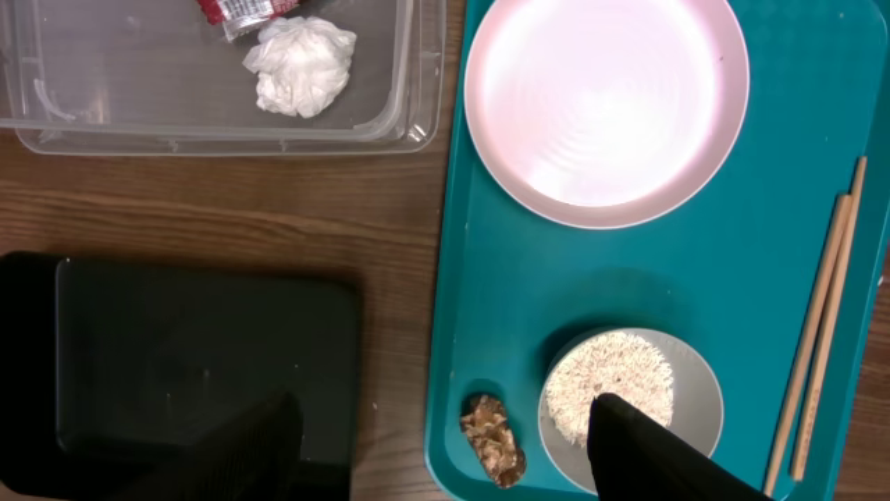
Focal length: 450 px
Are you pointing at the white plate at 607,84 closely enough that the miss is under 48mm?
Answer:
No
For alignment with the white tissue at 301,56, how should the TCP move sideways and vertically in the tool frame, in mm?
Answer:
Left 94mm, up 58mm
fingertips to the teal tray at 702,276 under 100mm?
Answer:
No
how far ahead along the gripper direction is the white plate at 607,84
Report lengths in mm.
Answer:
Around 266mm
What's the remaining forward stroke to the white tissue at 301,56, in mm?
Answer:
Around 248mm
